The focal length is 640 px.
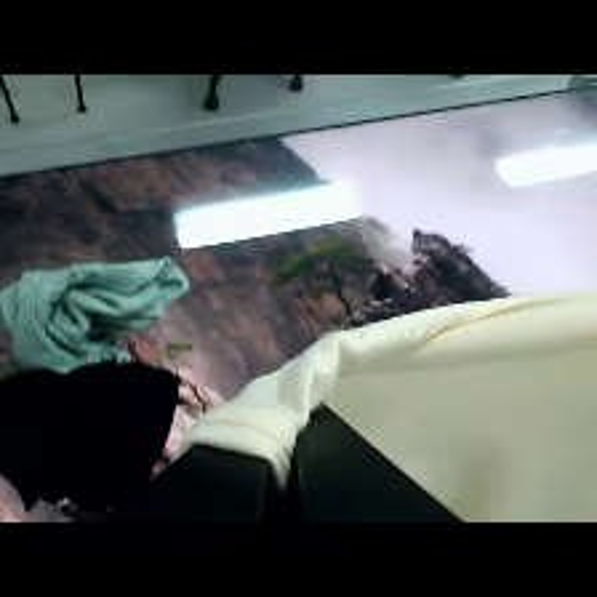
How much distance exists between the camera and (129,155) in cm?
110.0

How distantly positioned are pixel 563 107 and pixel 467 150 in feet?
0.821

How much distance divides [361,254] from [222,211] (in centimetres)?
23.1

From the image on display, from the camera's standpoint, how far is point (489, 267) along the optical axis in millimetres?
967

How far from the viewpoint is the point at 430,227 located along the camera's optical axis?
3.333 feet

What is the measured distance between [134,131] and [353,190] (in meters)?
0.404

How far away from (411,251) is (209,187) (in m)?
0.345

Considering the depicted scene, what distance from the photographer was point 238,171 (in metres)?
1.083

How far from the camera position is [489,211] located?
41.08 inches

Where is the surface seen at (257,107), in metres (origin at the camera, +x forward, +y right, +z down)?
(1.194, -0.039, -0.375)

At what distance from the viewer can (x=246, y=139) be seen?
1.138 meters

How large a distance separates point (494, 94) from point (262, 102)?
452mm

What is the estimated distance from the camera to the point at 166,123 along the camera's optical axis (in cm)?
115.4

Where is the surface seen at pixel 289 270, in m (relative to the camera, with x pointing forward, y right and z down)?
(0.946, 0.016, -0.057)

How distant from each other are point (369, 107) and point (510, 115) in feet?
0.877

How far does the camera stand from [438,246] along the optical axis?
39.04 inches

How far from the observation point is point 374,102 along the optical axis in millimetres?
1217

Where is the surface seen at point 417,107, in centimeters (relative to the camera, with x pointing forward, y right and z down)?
(121.1, 26.3, -38.1)
